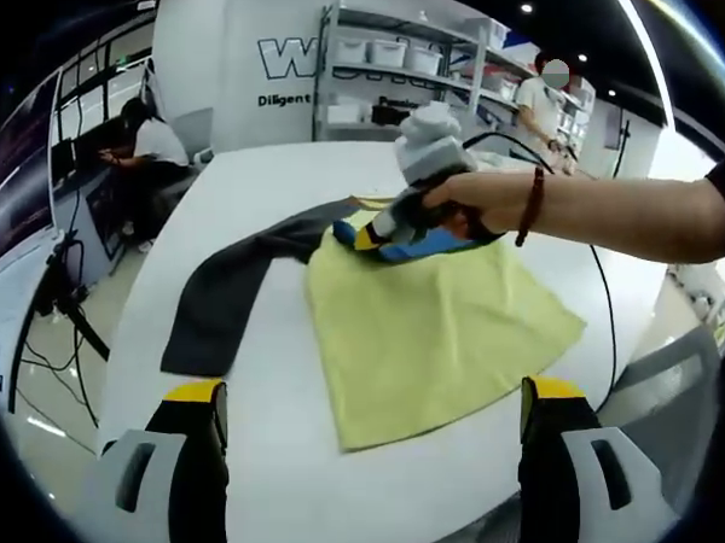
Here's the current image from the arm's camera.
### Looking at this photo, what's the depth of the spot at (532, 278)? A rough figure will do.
~35 cm

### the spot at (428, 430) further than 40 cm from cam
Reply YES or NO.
NO

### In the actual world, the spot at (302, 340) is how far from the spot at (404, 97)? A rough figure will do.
~302 cm

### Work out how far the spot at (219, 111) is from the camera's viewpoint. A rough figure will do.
~184 cm

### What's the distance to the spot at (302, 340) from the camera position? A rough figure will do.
~25 cm

